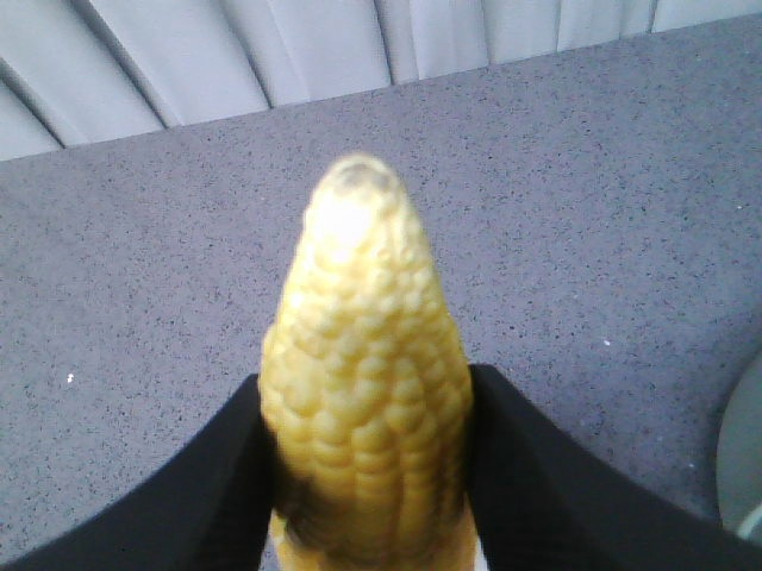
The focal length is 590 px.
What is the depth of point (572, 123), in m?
0.520
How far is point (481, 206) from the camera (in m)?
0.497
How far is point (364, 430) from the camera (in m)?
0.092
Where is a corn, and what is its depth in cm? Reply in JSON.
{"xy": [366, 381], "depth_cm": 9.0}
